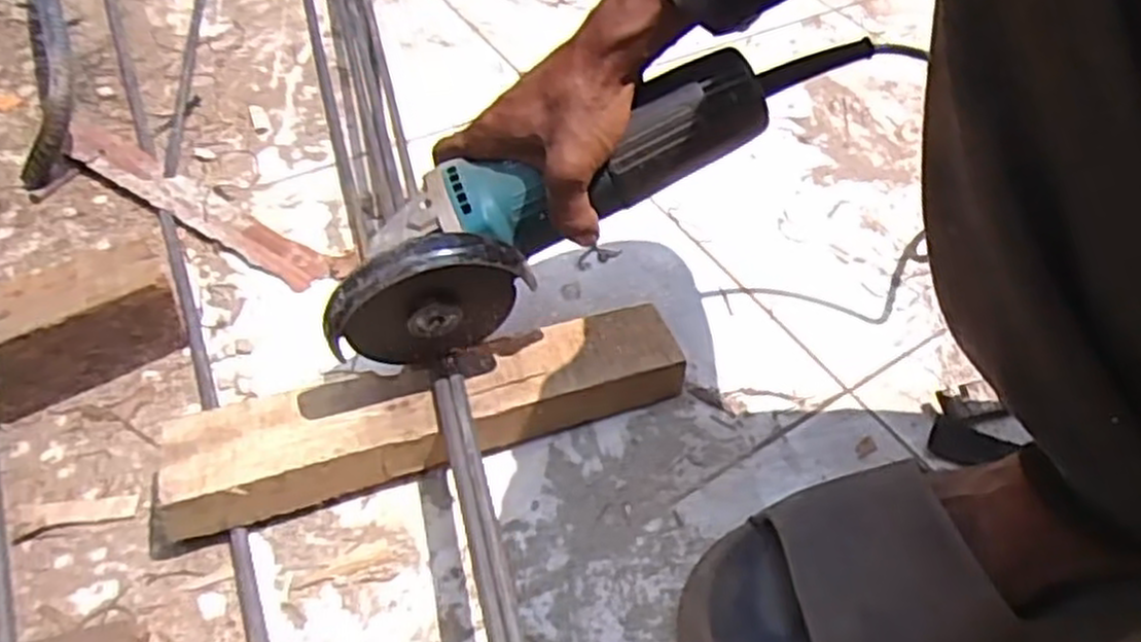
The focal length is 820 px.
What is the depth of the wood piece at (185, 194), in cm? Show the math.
Endpoints: (69, 134), (321, 279)
Real size ≈ 22.5 cm
Size in pixels = √((321 − 69)² + (279 − 134)²) = 291 px
Distance = focal length × real size / size in pixels = 820 × 22.5 / 291 = 63.4 cm
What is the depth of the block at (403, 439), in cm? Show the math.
Endpoints: (156, 493), (679, 345)
Real size ≈ 32.9 cm
Size in pixels = √((679 − 156)² + (493 − 345)²) = 544 px
Distance = focal length × real size / size in pixels = 820 × 32.9 / 544 = 49.6 cm
